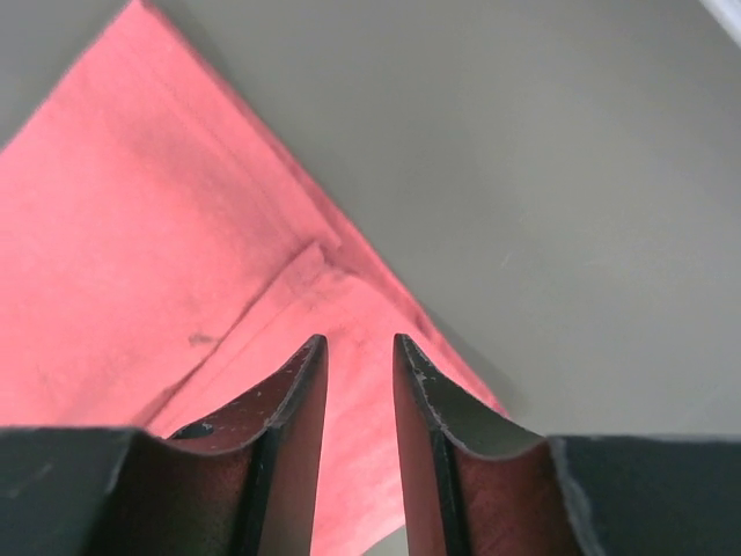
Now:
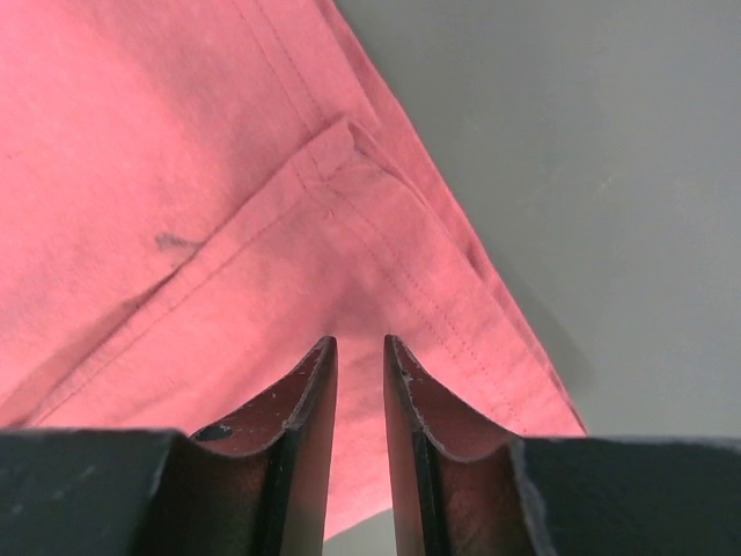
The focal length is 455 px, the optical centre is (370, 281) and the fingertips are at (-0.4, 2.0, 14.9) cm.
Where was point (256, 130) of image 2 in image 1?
[256, 255]
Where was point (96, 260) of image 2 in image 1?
[144, 359]
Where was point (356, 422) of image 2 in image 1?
[352, 461]
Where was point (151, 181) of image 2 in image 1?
[183, 298]
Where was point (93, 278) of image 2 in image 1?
[142, 374]
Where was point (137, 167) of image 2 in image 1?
[172, 289]
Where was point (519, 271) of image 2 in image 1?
[456, 330]
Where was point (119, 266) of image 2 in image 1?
[162, 362]
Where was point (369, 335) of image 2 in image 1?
[353, 389]
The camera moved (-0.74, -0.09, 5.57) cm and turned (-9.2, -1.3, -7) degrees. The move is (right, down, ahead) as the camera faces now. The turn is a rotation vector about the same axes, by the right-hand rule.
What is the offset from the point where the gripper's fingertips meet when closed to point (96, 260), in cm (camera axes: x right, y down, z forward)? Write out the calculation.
Same point in image 1: (144, 359)
Lens distortion: small
With the camera's turn undone = (144, 359) rotated by (9.2, 1.3, 7) degrees = (156, 258)
Shift in x = 156 - 96 = 60 px
Pixels from centre = 156 - 370 = -214 px
Depth = (focal length × move right - pixels from centre × move ahead) / shift = (455 × (-0.74) - (-214) × 5.57) / 60 = (-336.7 - (-1191.98)) / 60 = 855.28 / 60 = 14.3 cm
Right of the camera = (x - centre x) × depth / focal length = (96 - 370) × 14.3 / 455 = -8.6 cm
Down from the camera = (y - centre y) × depth / focal length = (260 - 281) × 14.3 / 455 = -0.7 cm
Offset = (right, down, depth) - fingertips = (-8.6, -0.7, 14.3) - (-0.4, 2.0, 14.9) = (-8.2, -2.7, -0.6) cm
Between the fingers? no
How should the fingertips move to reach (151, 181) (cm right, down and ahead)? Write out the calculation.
Same point in image 1: (183, 298)
Lens distortion: small
With the camera's turn undone = (183, 298) rotated by (9.2, 1.3, 7) degrees = (197, 203)
Shift in x = 197 - 151 = 46 px
Pixels from centre = 197 - 370 = -173 px
Depth = (focal length × move right - pixels from centre × move ahead) / shift = (455 × (-0.74) - (-173) × 5.57) / 46 = (-336.7 - (-963.61)) / 46 = 626.91 / 46 = 13.6 cm
Right of the camera = (x - centre x) × depth / focal length = (151 - 370) × 13.6 / 455 = -6.5 cm
Down from the camera = (y - centre y) × depth / focal length = (181 - 281) × 13.6 / 455 = -3.0 cm
Offset = (right, down, depth) - fingertips = (-6.5, -3.0, 13.6) - (-0.4, 2.0, 14.9) = (-6.1, -5.0, -1.3) cm
Between the fingers? no
